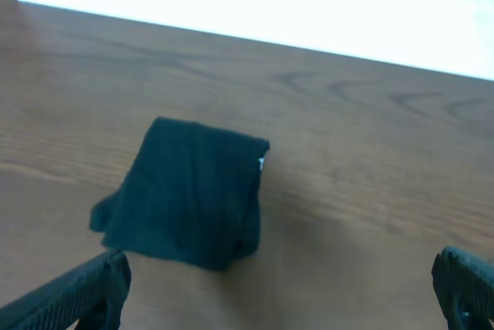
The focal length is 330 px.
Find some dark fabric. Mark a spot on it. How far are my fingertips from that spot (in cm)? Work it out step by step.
Where the fingertips would meet: at (279, 265), depth ≈ 9.5 cm
Dark fabric: at (179, 214), depth ≈ 35.1 cm
Forward = object depth − fingertip depth = 35.1 − 9.5 = 25.6 cm
Right of the fingertips ≈ -11.1 cm
Down from the fingertips ≈ 3.5 cm
Straight-line distance = √(forward² + right² + down²) = √(25.6² + (-11.1)² + 3.5²) = 28.1 cm
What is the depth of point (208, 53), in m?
0.562
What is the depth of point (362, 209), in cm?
40.9
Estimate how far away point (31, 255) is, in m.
0.329
